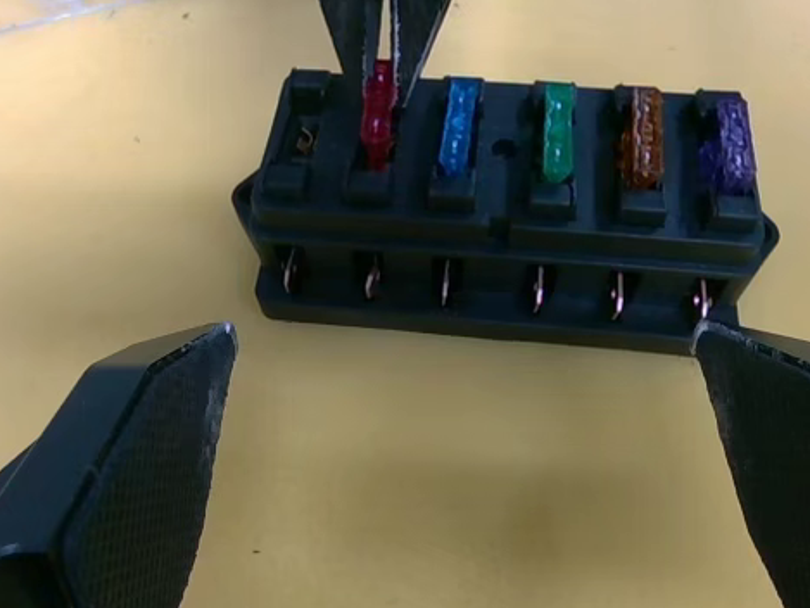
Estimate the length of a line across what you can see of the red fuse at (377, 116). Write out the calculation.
Physical size ≈ 1.9 cm
Opposite edges: (375, 170), (380, 61)
Size in the image = √((380 − 375)² + (170 − 61)²) = 109 px
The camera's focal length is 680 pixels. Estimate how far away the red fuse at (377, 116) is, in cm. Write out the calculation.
Depth = focal length × physical size ÷ size in the image = 680 × 1.9 ÷ 109 = 11.9 cm
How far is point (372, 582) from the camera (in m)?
0.12
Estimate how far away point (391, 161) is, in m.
0.13
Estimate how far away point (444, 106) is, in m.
0.13
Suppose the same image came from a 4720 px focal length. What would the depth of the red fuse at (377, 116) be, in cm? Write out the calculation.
Depth = focal length × physical size ÷ size in the image = 4720 × 1.9 ÷ 109 = 82.3 cm
